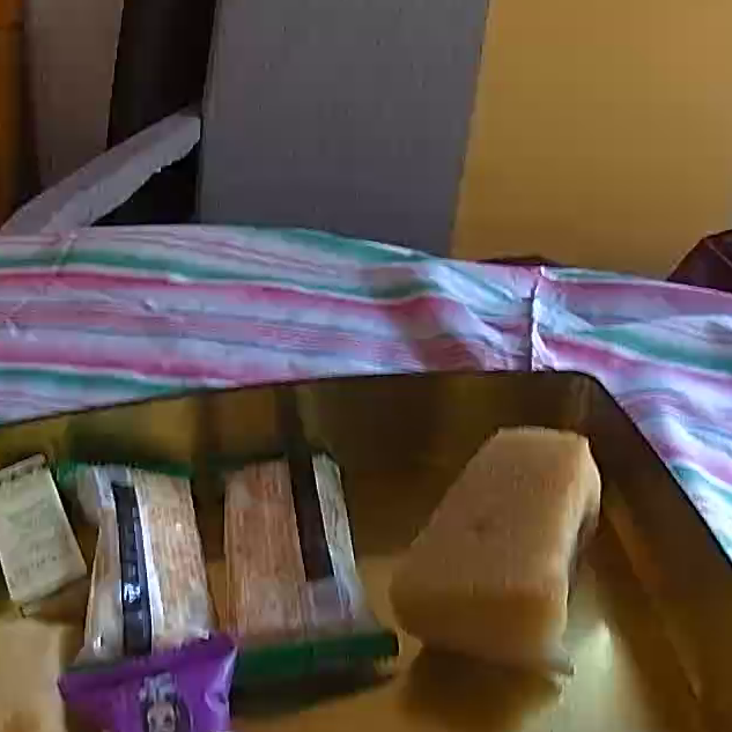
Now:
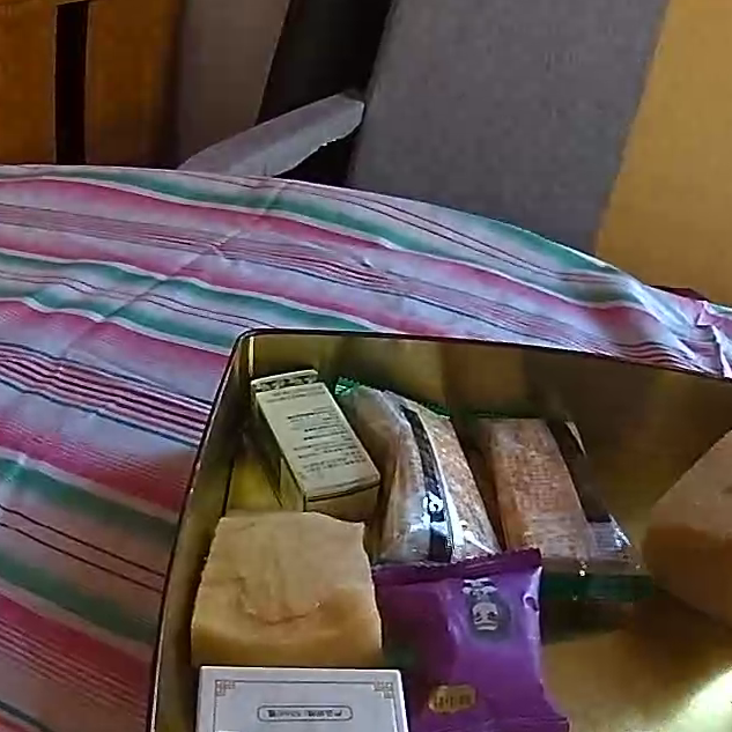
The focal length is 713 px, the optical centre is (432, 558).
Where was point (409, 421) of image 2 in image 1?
[118, 501]
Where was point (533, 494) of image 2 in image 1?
[255, 555]
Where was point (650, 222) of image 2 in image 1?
[508, 189]
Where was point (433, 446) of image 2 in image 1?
[144, 524]
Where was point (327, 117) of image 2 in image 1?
[161, 140]
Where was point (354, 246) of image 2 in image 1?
[141, 289]
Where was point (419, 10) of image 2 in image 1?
[242, 15]
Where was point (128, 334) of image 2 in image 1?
out of view
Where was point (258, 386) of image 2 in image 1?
out of view
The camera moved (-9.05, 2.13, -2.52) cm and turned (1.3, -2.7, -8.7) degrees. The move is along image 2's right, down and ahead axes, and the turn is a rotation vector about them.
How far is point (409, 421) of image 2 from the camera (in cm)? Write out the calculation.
Same point in image 1: (118, 501)
Lens distortion: too large to triangulate
Depth by eye: about 27.3 cm
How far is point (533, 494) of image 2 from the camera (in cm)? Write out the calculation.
Same point in image 1: (255, 555)
Lens distortion: small
Corrected for the turn = (255, 555) rotated by (-1.3, 2.7, 8.7) degrees = (291, 547)
Disparity in x = 291 - 533 = -242 px
Pixels from centre = 291 - 432 = -141 px
Depth = (focal length * move right - pixels from centre * move ahead) / disparity = (713 * (-9.05) - (-141) * (-2.52)) / (-242) = (-6452.65 - 355.32) / (-242) = -6807.97 / (-242) = 28.1 cm
